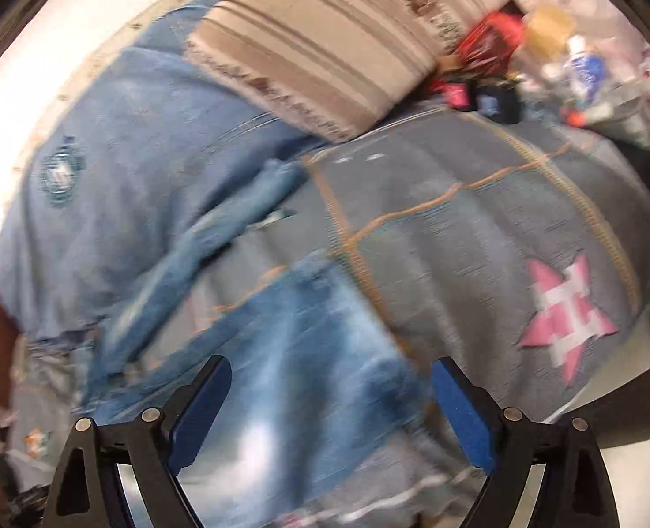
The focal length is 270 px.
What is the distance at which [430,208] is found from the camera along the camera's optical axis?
0.228 m

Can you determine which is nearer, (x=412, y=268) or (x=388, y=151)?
(x=412, y=268)

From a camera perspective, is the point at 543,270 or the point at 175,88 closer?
the point at 543,270

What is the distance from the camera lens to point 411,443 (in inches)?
5.36

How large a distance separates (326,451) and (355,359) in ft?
0.221

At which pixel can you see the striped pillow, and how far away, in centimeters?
(325,55), 26.6 centimeters

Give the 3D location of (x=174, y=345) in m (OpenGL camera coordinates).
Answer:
(-0.179, -0.094, -0.277)

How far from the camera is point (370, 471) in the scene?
0.441ft

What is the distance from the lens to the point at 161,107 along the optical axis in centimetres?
36.1

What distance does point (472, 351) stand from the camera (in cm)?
15.1

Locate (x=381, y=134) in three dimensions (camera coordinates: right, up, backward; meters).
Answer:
(0.077, 0.178, -0.337)

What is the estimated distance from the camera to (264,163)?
43.8 cm

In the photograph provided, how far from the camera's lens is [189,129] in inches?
15.31

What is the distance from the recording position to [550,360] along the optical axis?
4.91 inches

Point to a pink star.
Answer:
[568, 320]

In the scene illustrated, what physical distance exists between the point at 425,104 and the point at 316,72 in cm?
17.5

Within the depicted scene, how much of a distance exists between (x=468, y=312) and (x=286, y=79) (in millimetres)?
324

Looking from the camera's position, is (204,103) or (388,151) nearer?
(388,151)

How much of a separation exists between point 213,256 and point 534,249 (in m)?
0.347
